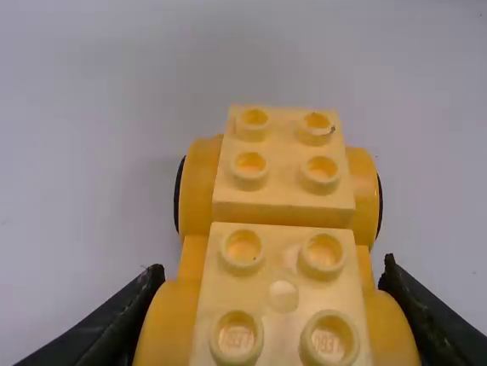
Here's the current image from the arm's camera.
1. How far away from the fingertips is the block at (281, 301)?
Looks like 0.034 metres.
